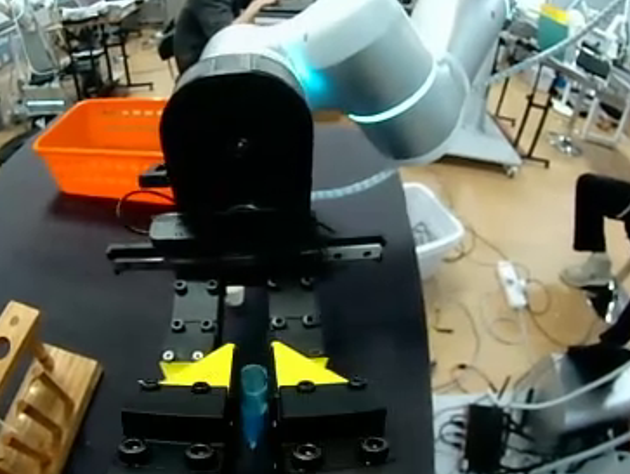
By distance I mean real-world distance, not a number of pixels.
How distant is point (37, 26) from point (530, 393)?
3.346 meters

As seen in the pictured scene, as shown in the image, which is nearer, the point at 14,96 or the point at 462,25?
the point at 462,25

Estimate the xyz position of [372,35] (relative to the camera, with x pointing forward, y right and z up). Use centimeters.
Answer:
(24.8, 4.9, 15.0)

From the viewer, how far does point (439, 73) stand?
0.291 m

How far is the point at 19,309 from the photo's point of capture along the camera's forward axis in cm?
22.1

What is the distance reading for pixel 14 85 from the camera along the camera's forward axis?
2.423 metres

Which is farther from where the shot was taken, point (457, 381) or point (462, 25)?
point (457, 381)

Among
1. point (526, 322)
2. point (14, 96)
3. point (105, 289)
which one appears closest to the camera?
point (105, 289)

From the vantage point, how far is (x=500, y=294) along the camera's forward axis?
4.608 ft

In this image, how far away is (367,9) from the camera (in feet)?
0.790

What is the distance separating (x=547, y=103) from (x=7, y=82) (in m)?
4.797

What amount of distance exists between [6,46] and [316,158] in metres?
5.517

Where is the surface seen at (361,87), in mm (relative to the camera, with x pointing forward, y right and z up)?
(279, 41, 119)

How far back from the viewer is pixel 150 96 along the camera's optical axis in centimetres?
242.7

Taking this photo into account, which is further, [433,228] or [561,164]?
[561,164]

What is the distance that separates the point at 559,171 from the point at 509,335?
164.6 cm

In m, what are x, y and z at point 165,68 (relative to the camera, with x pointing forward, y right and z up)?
(2.885, -1.312, 1.527)

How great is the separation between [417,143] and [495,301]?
4.241 ft

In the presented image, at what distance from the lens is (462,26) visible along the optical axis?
29.3 cm

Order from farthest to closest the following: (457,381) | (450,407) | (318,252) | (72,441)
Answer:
1. (457,381)
2. (450,407)
3. (72,441)
4. (318,252)

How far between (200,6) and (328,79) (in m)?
1.548

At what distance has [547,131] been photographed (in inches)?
107.41

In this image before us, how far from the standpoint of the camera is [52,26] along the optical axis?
1530 mm
